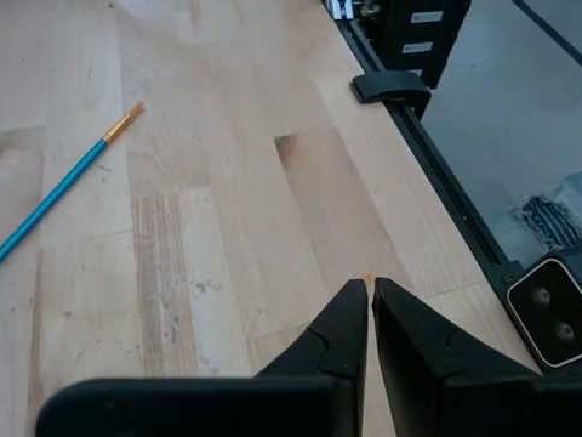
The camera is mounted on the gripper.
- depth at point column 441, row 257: 22.2 centimetres.
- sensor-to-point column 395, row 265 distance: 21.9 centimetres.
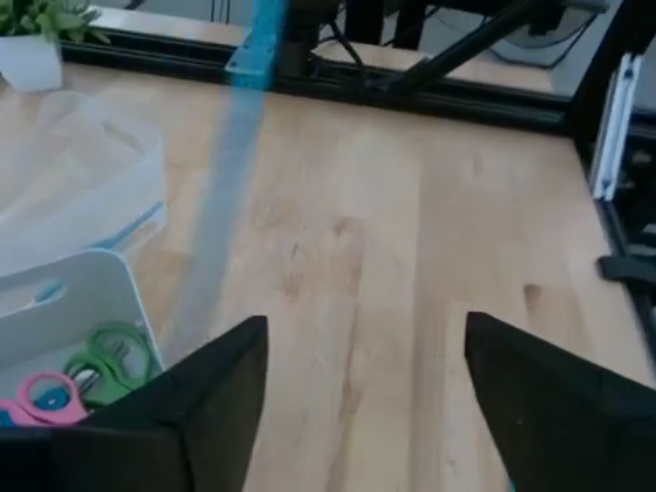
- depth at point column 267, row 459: 27.4 centimetres.
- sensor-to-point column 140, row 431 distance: 5.5 centimetres.
